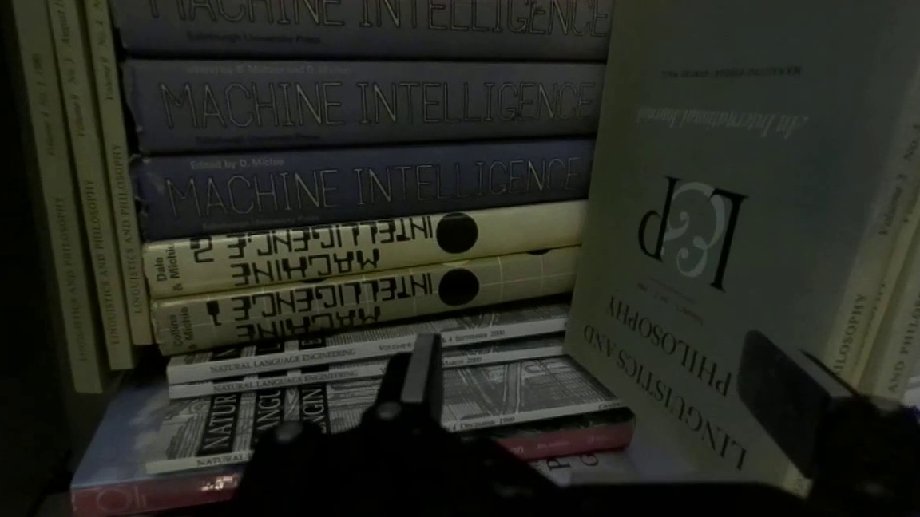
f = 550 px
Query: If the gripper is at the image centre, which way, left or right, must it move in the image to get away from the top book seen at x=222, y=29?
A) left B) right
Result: B) right
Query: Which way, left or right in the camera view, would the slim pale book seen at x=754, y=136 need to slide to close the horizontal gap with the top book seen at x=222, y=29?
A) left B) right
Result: A) left
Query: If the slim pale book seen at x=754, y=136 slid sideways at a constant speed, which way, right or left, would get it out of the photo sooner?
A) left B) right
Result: B) right
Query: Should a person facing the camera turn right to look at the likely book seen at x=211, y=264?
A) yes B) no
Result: A) yes
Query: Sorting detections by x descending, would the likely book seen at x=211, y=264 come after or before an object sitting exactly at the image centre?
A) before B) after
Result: B) after
